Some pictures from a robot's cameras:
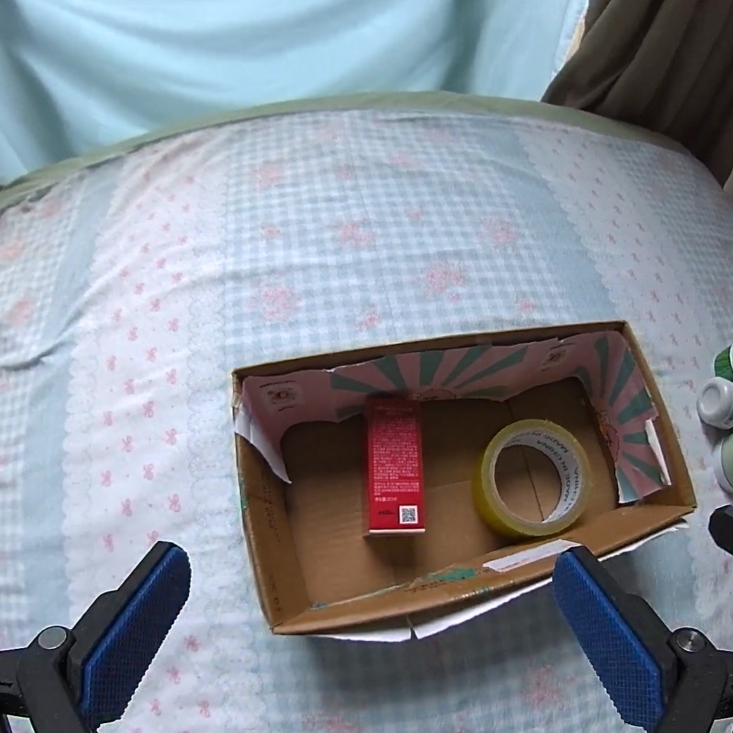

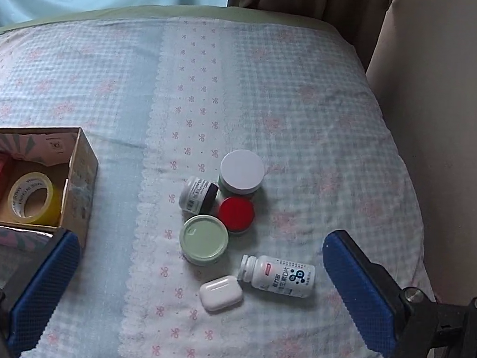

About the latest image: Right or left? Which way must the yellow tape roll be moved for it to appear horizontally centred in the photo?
right

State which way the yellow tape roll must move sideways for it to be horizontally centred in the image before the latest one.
left

